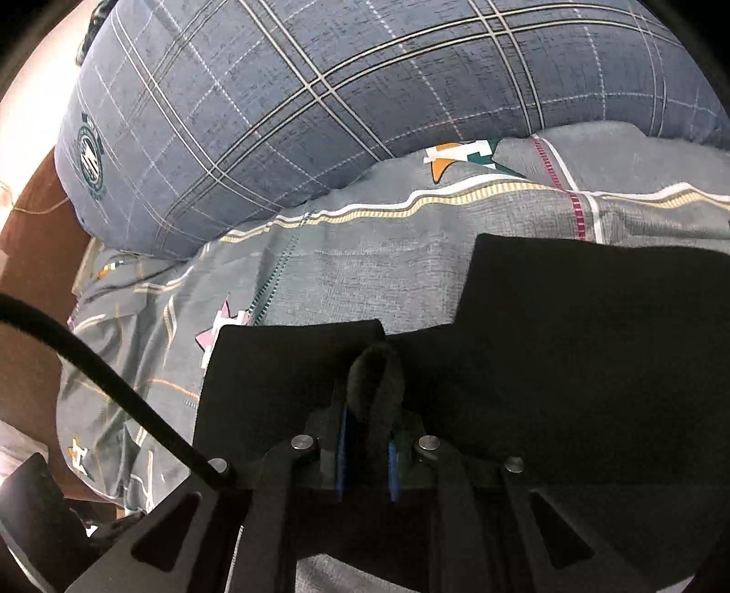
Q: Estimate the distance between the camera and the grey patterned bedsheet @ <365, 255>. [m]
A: About 0.186 metres
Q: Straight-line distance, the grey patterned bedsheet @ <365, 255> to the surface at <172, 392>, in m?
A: About 0.268 metres
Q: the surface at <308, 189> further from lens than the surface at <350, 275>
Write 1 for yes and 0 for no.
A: 1
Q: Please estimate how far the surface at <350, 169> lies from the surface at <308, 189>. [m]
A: About 0.055 metres
